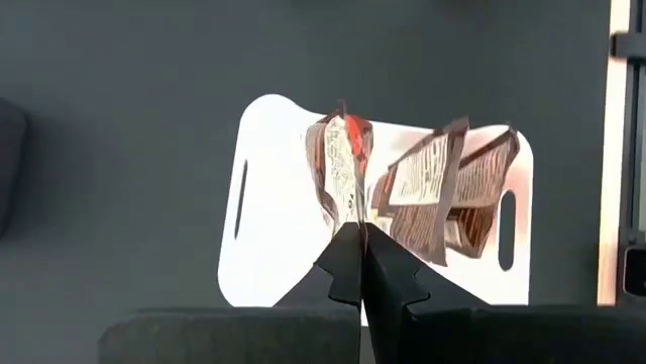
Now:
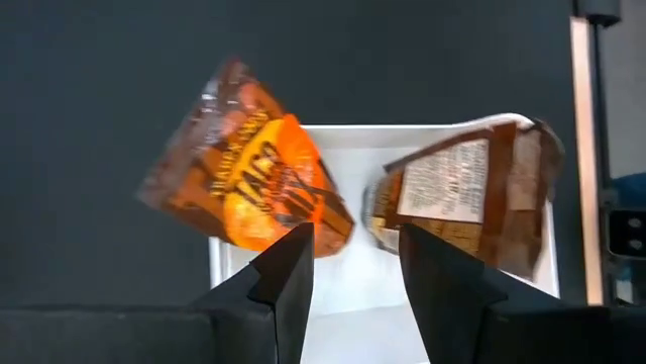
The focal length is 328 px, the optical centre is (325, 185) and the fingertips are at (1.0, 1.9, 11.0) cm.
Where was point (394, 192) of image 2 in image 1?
[387, 186]
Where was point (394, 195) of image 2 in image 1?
[387, 189]
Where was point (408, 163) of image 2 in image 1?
[400, 161]
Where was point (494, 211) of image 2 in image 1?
[447, 194]
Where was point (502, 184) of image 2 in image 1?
[454, 171]
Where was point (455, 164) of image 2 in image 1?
[428, 157]
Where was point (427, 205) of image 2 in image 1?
[408, 194]
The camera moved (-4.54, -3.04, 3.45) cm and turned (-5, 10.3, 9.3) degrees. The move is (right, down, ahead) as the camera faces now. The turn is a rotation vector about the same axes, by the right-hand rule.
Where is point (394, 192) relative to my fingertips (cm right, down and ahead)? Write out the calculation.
In image 1: (387, 186)
Lens distortion: small
Corrected for the turn = (387, 186) rotated by (5, -10.3, -9.3) degrees = (325, 152)
Shift in x = 325 - 394 = -69 px
Pixels from centre = 325 - 325 = 0 px
Depth = (focal length · move right - pixels from centre · move ahead) / shift = (328 · (-4.54) - 0 · 3.45) / (-69) = (-1489.12 - 0) / (-69) = -1489.12 / (-69) = 21.6 cm
Right of the camera = (x - centre x) · depth / focal length = (394 - 325) · 21.6 / 328 = 4.5 cm
Down from the camera = (y - centre y) · depth / focal length = (192 - 185) · 21.6 / 328 = 0.5 cm
Offset = (right, down, depth) - fingertips = (4.5, 0.5, 21.6) - (1.0, 1.9, 11.0) = (3.5, -1.4, 10.6) cm
Between the fingers? no
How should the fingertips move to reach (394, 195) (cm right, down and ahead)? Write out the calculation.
In image 1: (387, 189)
Lens distortion: small
Corrected for the turn = (387, 189) rotated by (5, -10.3, -9.3) degrees = (325, 155)
Shift in x = 325 - 394 = -69 px
Pixels from centre = 325 - 325 = 0 px
Depth = (focal length · move right - pixels from centre · move ahead) / shift = (328 · (-4.54) - 0 · 3.45) / (-69) = (-1489.12 - 0) / (-69) = -1489.12 / (-69) = 21.6 cm
Right of the camera = (x - centre x) · depth / focal length = (394 - 325) · 21.6 / 328 = 4.5 cm
Down from the camera = (y - centre y) · depth / focal length = (195 - 185) · 21.6 / 328 = 0.7 cm
Offset = (right, down, depth) - fingertips = (4.5, 0.7, 21.6) - (1.0, 1.9, 11.0) = (3.5, -1.2, 10.6) cm
Between the fingers? no
